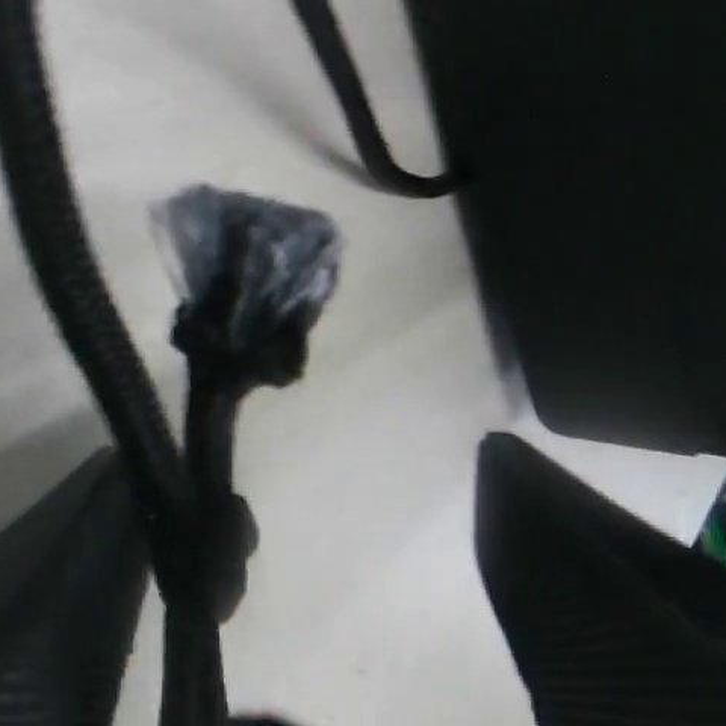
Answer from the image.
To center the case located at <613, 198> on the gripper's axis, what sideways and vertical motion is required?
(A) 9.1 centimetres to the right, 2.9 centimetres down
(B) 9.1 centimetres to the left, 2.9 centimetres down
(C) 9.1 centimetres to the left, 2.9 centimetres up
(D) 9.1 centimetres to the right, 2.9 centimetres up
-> D
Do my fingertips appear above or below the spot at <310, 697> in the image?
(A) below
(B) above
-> B
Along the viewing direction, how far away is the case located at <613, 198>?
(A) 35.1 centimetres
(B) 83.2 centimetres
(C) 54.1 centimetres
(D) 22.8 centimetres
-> D
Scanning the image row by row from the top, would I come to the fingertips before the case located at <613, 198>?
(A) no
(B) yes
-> A
